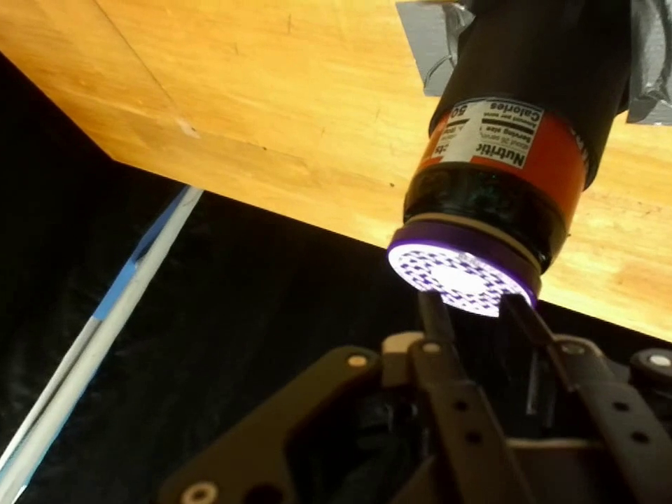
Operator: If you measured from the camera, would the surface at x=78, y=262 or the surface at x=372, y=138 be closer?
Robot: In the comparison between the surface at x=78, y=262 and the surface at x=372, y=138, the closer to the camera is the surface at x=372, y=138.
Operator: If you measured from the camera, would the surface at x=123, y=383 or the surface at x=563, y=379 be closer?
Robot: In the comparison between the surface at x=123, y=383 and the surface at x=563, y=379, the closer to the camera is the surface at x=563, y=379.
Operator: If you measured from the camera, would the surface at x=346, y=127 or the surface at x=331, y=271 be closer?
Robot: In the comparison between the surface at x=346, y=127 and the surface at x=331, y=271, the closer to the camera is the surface at x=346, y=127.
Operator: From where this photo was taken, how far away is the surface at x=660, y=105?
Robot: Along the camera's viewing axis, the surface at x=660, y=105 is 25.3 cm out.
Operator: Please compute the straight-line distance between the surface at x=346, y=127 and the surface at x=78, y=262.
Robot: Measured point to point, the surface at x=346, y=127 and the surface at x=78, y=262 are 58.2 cm apart.
